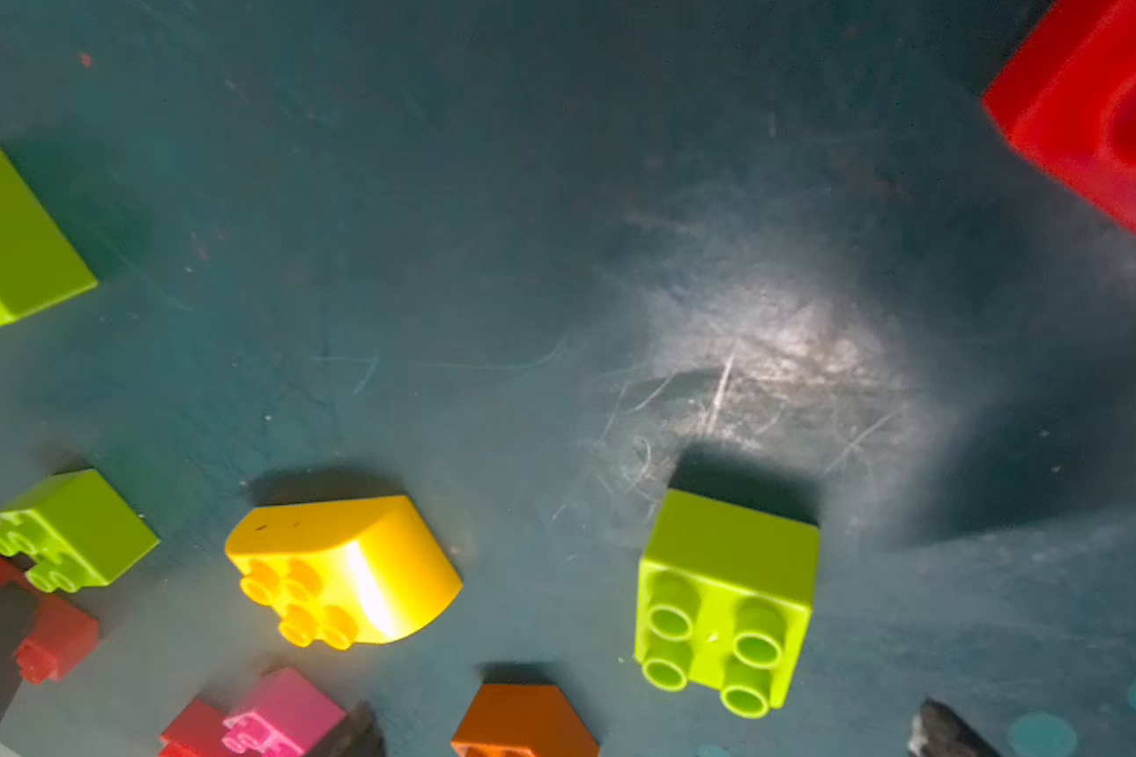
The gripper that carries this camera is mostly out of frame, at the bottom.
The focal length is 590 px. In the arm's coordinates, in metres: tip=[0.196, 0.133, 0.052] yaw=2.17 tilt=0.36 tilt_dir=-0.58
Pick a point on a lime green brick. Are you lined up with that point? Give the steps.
Lime green brick: at (726, 603)
Spot straight below the gripper: (670, 638)
Gap right in the picture ≈ 0.009 m
Gap up in the picture ≈ 0.008 m
Picture right, in the arm's axes = (cos(yaw), sin(yaw)) = (cos(2.17), sin(2.17)) = (-0.564, 0.826)
Picture up, in the arm's axes = (-sin(yaw), cos(yaw)) = (-0.826, -0.564)
Move = gap right · picture right + gap up · picture up = 0.009 · (-0.564, 0.826) + 0.008 · (-0.826, -0.564) = (-0.012, 0.003) m
New position = tip + move = (0.196, 0.133) + (-0.012, 0.003) = (0.184, 0.136) m
Distance to move = √((-0.012)² + 0.003²) = 0.012 m
Lined up (within 0.02 m)? 0.012 < 0.02, so yes
